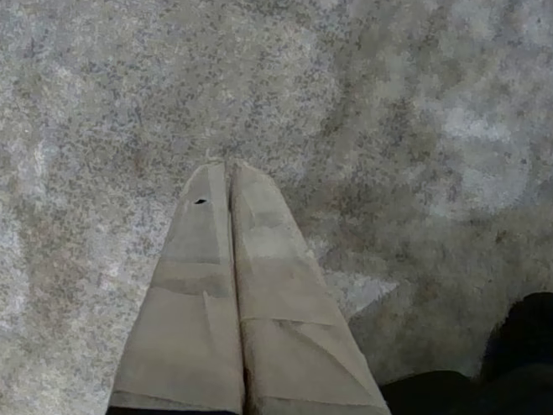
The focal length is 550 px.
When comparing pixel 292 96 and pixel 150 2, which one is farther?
pixel 292 96

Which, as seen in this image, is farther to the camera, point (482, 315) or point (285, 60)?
point (482, 315)

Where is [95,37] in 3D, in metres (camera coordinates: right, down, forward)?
(-0.154, -0.145, 0.441)

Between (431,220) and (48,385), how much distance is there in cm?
40.1

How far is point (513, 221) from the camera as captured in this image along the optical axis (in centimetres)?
54.3

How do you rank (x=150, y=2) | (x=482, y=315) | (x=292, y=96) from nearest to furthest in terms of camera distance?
(x=150, y=2), (x=292, y=96), (x=482, y=315)

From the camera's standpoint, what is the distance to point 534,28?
0.50 meters

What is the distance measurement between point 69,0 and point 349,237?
1.062 ft

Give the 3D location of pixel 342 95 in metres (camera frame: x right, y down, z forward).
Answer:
(0.054, -0.097, 0.488)

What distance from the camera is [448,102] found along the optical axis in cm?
50.5

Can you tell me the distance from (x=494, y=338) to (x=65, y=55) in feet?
1.57

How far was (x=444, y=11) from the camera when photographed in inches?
19.07

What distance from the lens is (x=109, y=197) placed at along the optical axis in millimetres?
476

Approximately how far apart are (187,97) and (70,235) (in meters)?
0.17

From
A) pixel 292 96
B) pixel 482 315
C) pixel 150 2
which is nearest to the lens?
pixel 150 2

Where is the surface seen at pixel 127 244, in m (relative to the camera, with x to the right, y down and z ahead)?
(-0.139, 0.034, 0.490)

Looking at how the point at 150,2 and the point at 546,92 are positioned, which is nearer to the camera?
the point at 150,2

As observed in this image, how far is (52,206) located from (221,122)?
171 mm

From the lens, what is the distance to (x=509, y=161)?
1.731 ft

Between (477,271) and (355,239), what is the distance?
0.12 m

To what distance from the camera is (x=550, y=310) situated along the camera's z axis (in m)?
0.51

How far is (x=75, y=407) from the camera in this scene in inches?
20.53

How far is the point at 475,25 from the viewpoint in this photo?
1.613 feet
